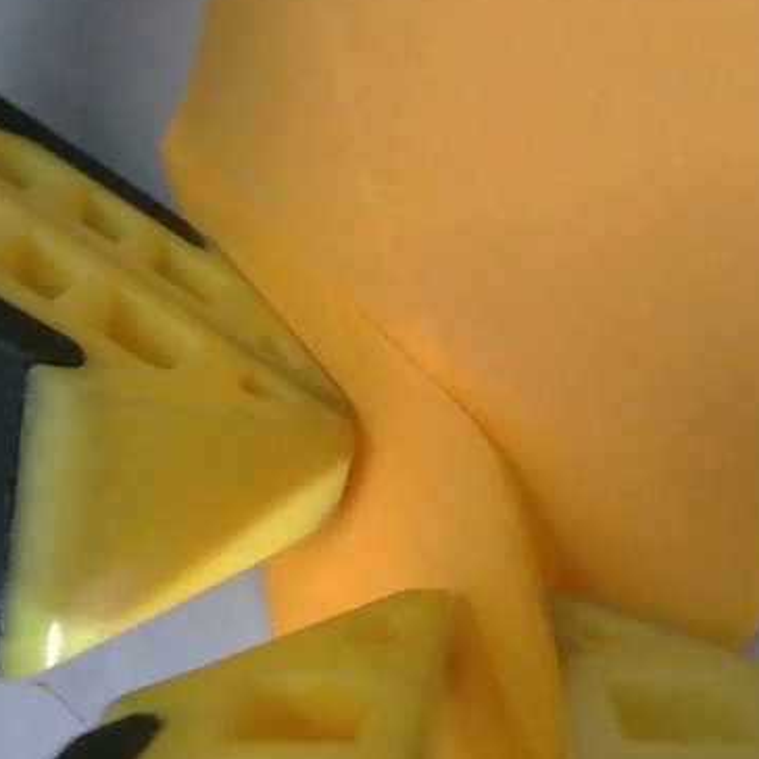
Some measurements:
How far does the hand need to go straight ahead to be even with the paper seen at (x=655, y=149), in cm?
Looks like 1.0cm.
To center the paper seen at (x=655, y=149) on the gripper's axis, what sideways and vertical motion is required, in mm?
In the gripper frame, pointing the fingers straight at the paper seen at (x=655, y=149) calls for a shift of 15mm to the right and 53mm up.
